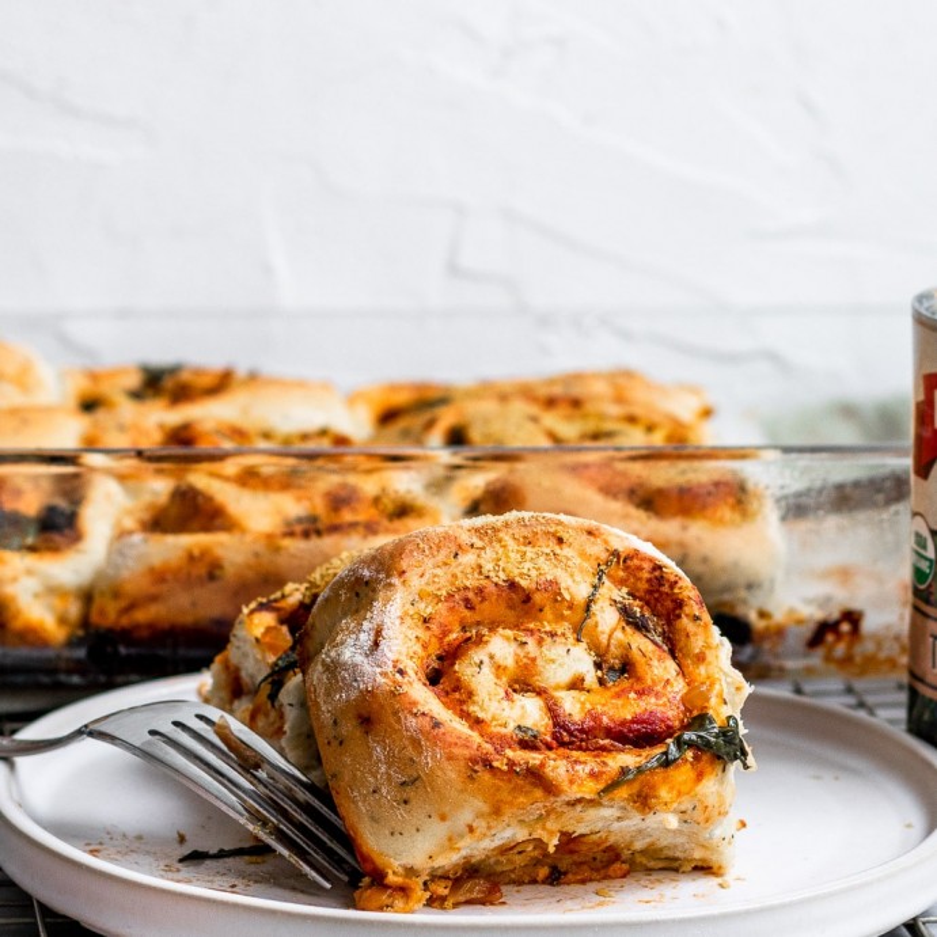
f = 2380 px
<question>How far does the spot at pixel (429,458) lie from the point of view of this shot? Give it in mm. Just the number.</question>
<answer>608</answer>
<question>farther from camera: the spot at pixel (341,611) or the spot at pixel (804,571)?</question>
<answer>spot at pixel (804,571)</answer>
<question>Length of the straight line joining the spot at pixel (429,458) and the pizza roll @ (519,709)? Give it in mm. Just the number.</question>
<answer>155</answer>
<question>Estimate how far from the lens the pizza roll @ (519,709) is. Give it in mm. Just the number.</question>
<answer>463</answer>
<question>Estimate how far from the lens the spot at pixel (255,577) is. Give it in mm. Just the number.</question>
<answer>616</answer>
<question>For the log: distance between the spot at pixel (341,611) and the spot at pixel (255,577)? Give it in mm. Just the number.</question>
<answer>135</answer>
